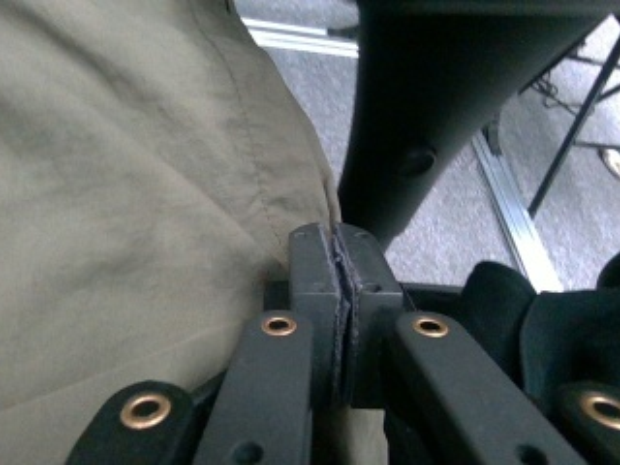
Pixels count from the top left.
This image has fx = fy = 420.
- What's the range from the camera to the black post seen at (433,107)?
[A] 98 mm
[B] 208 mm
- [B]
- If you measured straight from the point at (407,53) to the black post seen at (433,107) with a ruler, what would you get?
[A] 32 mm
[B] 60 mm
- [A]
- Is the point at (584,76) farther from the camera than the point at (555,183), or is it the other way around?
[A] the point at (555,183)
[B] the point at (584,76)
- [B]
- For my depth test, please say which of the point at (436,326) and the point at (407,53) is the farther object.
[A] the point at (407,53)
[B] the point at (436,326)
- [A]
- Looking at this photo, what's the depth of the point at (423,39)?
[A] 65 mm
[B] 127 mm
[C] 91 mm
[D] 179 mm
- [D]
